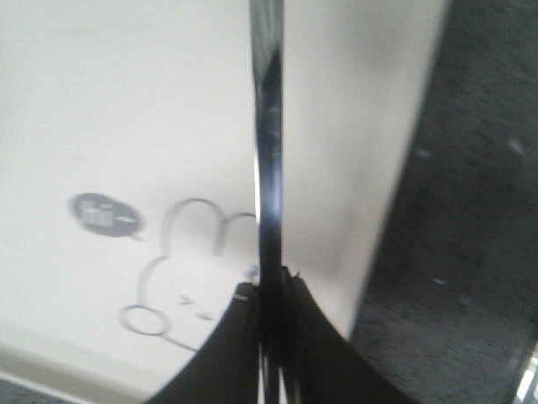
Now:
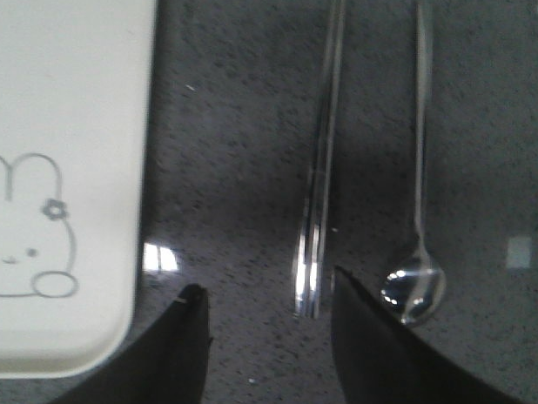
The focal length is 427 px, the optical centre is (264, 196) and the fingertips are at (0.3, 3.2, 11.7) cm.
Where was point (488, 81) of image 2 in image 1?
out of view
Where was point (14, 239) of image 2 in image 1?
[214, 296]
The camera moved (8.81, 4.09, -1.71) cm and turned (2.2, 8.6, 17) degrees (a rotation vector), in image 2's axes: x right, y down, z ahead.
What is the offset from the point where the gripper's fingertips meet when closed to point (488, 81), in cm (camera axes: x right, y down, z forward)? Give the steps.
In image 1: out of view, so can't triangulate
Depth by eye ≈ 24.1 cm
Right of the camera ≈ 12.5 cm
Down from the camera ≈ -6.4 cm
Offset = (right, down, depth) - fingertips = (12.5, -6.4, 24.1) - (0.3, 3.2, 11.7) = (12.2, -9.6, 12.4) cm
Would closing now pinch that exact spot? no
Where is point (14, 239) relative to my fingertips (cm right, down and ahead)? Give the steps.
In image 1: (214, 296)
Lens distortion: small
Corrected for the turn = (214, 296) rotated by (-2.2, -8.6, -17) degrees = (183, 336)
Parallax in x = 183 - 14 = 169 px
Pixels from centre = 183 - 264 = -81 px
Depth = (focal length · move right - pixels from centre · move ahead) / parallax = (427 · 8.81 - (-81) · (-1.71)) / 169 = (3761.87 - 138.51) / 169 = 3623.36 / 169 = 21.4 cm
Right of the camera = (x - centre x) · depth / focal length = (14 - 264) · 21.4 / 427 = -12.5 cm
Down from the camera = (y - centre y) · depth / focal length = (239 - 196) · 21.4 / 427 = 2.2 cm
Offset = (right, down, depth) - fingertips = (-12.5, 2.2, 21.4) - (0.3, 3.2, 11.7) = (-12.8, -1.0, 9.7) cm
Would closing now pinch that exact spot? no
